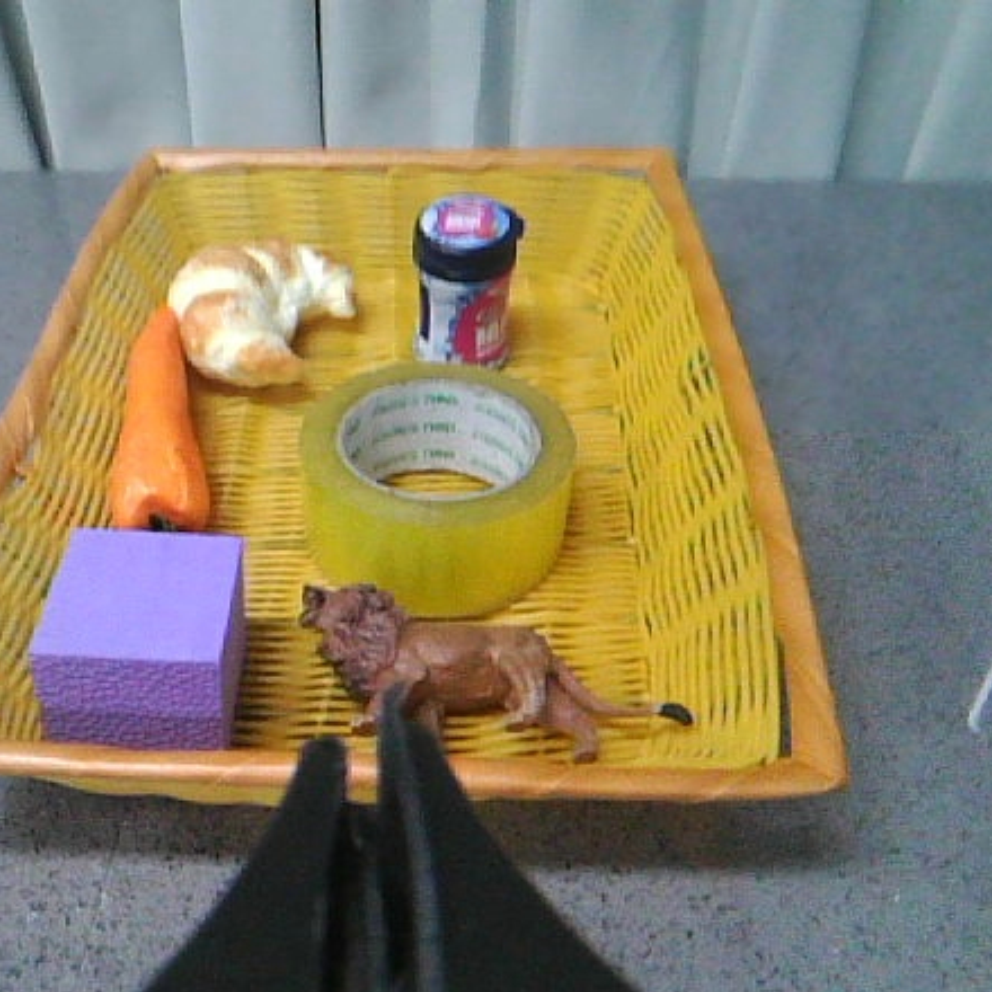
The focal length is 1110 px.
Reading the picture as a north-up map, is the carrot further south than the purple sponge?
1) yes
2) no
2)

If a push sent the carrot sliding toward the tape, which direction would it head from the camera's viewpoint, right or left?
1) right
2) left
1)

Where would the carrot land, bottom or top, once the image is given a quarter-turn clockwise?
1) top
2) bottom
1)

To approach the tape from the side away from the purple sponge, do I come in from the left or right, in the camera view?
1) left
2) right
2)

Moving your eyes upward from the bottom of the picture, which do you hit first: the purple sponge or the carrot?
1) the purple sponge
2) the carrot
1)

